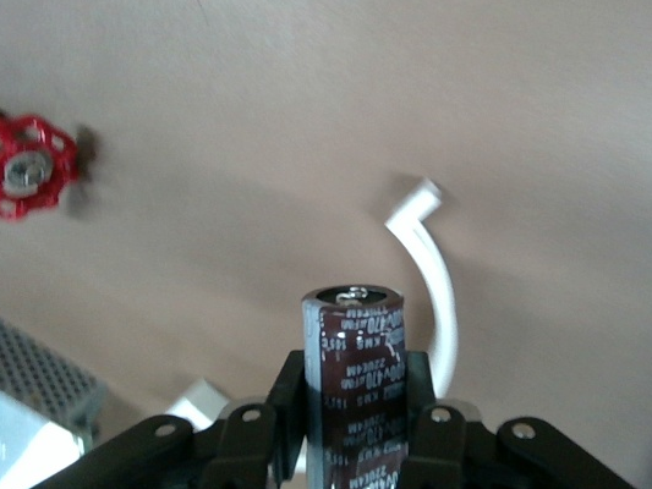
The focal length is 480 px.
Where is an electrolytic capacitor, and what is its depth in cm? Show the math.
Pixel: (354, 362)
Opposite edges: (307, 396), (405, 393)
Size in the image = √((405 - 307)² + (396 - 393)²) = 98 px
True size ≈ 2.8 cm
Distance = focal length · true size / size in the image = 480 · 2.8 / 98 = 13.7 cm
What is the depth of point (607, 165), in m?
0.226
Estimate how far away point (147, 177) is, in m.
0.247
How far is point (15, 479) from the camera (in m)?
0.255
